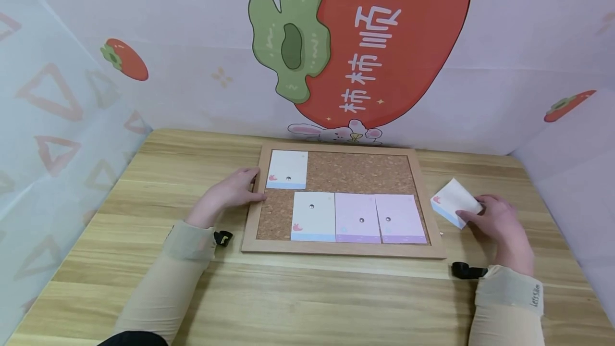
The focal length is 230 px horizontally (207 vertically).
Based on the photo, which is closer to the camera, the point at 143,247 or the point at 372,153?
the point at 143,247

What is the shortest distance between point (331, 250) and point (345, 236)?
0.130ft

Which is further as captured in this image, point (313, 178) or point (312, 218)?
point (313, 178)

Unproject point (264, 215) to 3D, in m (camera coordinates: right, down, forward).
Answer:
(-0.102, 0.098, 0.474)

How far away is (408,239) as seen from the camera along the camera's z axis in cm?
45.5

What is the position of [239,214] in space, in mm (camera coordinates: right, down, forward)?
(-159, 101, 488)

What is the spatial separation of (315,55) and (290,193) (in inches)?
12.01

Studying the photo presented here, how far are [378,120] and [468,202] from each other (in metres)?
0.288

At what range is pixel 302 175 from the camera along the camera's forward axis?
1.757ft

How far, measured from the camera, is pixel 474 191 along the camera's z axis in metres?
0.521

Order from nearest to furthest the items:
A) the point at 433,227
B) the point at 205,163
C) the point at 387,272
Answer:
the point at 387,272 < the point at 433,227 < the point at 205,163

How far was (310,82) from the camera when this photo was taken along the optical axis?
17.41 inches

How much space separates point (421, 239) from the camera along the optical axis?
458 mm

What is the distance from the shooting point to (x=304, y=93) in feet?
1.515

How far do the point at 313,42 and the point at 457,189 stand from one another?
0.461m

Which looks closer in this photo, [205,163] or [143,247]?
[143,247]

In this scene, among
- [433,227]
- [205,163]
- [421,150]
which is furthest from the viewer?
[421,150]

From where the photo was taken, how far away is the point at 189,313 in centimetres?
38.1

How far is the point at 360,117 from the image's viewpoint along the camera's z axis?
0.510m

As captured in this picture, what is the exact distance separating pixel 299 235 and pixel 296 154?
22.7 centimetres

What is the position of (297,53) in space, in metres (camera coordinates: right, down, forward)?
(-0.027, -0.231, 0.393)

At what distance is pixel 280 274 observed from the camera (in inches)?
16.63

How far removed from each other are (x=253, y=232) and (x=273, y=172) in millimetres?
160
